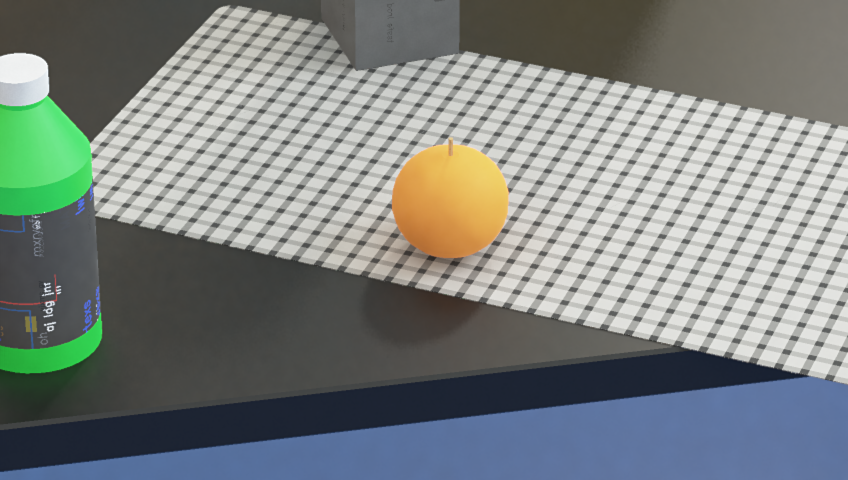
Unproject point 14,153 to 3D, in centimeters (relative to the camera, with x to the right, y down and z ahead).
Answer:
(-20.3, -4.3, 165.5)

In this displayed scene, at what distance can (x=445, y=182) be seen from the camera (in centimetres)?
177.1

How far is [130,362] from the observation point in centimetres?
172.3

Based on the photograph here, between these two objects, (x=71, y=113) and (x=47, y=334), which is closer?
(x=47, y=334)

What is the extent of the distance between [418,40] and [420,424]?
87.8cm

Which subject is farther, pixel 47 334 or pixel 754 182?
pixel 754 182

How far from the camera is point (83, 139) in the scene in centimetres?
168.4

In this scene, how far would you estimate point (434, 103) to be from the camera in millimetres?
1946

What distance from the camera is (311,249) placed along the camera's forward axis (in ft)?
5.949

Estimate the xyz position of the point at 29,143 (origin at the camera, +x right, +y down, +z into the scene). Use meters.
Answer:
(-0.196, -0.048, 1.655)

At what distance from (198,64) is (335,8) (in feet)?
0.291

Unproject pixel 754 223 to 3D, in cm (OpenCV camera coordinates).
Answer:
(18.2, -0.9, 183.7)

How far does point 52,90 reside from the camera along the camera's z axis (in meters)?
1.959

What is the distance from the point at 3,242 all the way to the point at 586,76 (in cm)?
44.1

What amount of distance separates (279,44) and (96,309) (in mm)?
330

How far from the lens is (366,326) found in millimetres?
1752

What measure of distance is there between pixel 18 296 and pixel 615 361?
0.309 metres

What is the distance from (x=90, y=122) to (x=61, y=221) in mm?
262

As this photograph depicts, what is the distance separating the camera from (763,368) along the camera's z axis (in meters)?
1.753

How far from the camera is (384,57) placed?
197.9 cm
